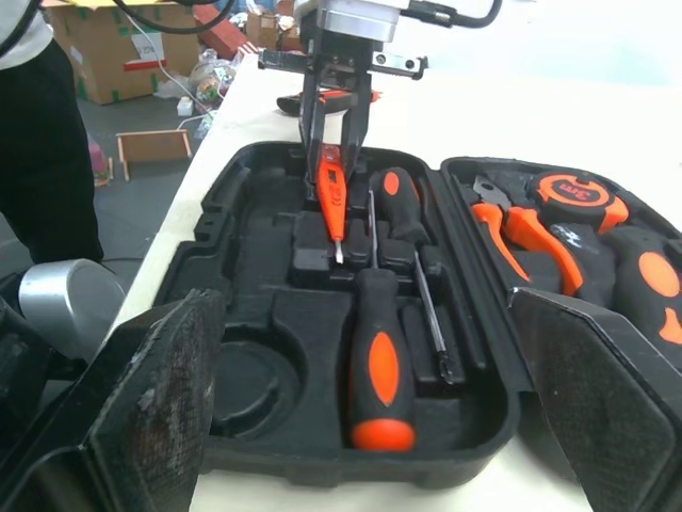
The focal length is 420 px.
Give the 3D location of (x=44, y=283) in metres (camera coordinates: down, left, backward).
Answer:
(0.023, 0.255, -0.358)

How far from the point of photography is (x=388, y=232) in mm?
252

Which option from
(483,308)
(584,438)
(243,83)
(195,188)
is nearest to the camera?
(584,438)

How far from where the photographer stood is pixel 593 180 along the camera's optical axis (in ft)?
1.02

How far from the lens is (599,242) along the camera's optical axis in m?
0.26

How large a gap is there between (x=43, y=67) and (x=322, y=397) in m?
0.77

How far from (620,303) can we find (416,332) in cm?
11.2

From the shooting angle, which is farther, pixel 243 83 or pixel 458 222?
pixel 243 83

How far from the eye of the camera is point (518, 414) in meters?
0.15

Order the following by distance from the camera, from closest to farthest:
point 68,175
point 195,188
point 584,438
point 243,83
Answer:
point 584,438, point 195,188, point 243,83, point 68,175

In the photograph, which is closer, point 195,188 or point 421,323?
point 421,323

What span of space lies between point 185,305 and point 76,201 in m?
0.91

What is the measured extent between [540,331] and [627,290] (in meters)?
0.17

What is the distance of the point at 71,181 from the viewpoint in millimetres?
799

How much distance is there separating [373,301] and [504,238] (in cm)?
12.6

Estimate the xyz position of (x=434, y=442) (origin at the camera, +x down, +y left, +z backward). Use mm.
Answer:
(70, -35, -157)

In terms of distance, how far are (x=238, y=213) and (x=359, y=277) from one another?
97 mm

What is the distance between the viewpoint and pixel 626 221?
282 mm

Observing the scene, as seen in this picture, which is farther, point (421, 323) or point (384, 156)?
point (384, 156)

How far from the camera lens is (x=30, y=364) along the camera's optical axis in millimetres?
311

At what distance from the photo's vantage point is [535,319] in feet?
0.29

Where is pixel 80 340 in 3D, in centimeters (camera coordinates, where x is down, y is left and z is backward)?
(7.5, 23.3, -37.3)

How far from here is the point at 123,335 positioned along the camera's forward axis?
0.07 meters
